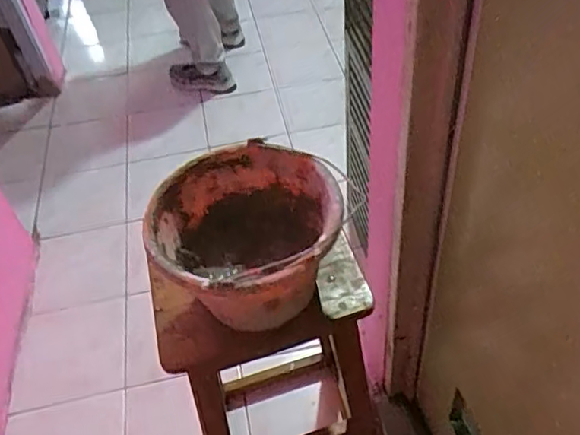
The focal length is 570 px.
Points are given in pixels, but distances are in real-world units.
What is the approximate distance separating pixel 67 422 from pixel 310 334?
1.007 metres

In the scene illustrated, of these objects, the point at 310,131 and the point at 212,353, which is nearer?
the point at 212,353

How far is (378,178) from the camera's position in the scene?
0.995 m

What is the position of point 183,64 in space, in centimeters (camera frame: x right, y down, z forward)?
(-40.2, -58.1, 219.7)

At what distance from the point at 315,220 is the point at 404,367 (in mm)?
554

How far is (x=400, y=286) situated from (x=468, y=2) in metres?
0.621

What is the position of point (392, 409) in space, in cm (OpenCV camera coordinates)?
(23.8, 44.6, 131.7)

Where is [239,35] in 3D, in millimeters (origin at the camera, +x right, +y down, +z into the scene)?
(-211, -757, 2394)

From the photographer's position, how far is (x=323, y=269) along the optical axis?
810mm

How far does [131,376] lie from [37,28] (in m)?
1.475

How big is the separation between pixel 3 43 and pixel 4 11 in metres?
0.172

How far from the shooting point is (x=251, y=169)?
2.562ft

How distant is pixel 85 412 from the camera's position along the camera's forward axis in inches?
59.98

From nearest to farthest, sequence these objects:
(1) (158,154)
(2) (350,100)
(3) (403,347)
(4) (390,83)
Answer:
1. (4) (390,83)
2. (3) (403,347)
3. (2) (350,100)
4. (1) (158,154)

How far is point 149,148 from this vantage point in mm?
2030

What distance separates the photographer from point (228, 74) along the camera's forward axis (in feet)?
7.393

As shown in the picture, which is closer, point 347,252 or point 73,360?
point 347,252

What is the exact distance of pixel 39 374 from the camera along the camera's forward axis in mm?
1557

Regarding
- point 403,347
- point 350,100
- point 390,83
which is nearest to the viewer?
point 390,83

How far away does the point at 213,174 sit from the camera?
30.73 inches

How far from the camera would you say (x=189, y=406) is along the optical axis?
155.1 centimetres

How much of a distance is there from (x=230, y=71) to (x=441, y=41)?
1.663m
